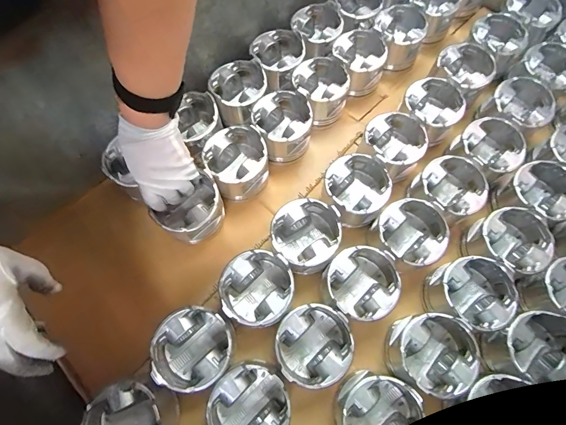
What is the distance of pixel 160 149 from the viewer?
0.430m

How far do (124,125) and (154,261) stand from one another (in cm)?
23.6

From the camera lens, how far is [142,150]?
427mm

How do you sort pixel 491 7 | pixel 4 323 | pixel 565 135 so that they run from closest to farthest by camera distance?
pixel 4 323 → pixel 565 135 → pixel 491 7

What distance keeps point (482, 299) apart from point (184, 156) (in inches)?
18.61

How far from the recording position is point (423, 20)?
642 millimetres

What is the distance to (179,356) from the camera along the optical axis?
462 mm

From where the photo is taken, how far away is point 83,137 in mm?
494

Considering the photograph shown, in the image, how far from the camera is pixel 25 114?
1.360 feet

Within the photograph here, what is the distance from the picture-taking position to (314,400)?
0.488 meters

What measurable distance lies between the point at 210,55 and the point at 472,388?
0.641m

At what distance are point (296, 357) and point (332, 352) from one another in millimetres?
63

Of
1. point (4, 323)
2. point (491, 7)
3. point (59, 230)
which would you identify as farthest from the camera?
point (491, 7)

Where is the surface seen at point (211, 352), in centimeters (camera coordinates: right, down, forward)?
(-9.2, 18.1, 42.8)

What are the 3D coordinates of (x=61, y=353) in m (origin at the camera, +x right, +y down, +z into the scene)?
(-0.234, 0.149, 0.349)

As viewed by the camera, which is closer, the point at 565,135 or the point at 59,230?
the point at 59,230

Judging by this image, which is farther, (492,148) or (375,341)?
(492,148)

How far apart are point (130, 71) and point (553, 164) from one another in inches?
24.86

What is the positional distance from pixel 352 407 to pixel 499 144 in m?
0.503

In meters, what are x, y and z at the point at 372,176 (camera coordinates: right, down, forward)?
(0.150, -0.060, 0.556)

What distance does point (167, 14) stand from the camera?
28.5 centimetres

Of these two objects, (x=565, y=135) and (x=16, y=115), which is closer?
(x=16, y=115)

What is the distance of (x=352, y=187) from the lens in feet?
1.846
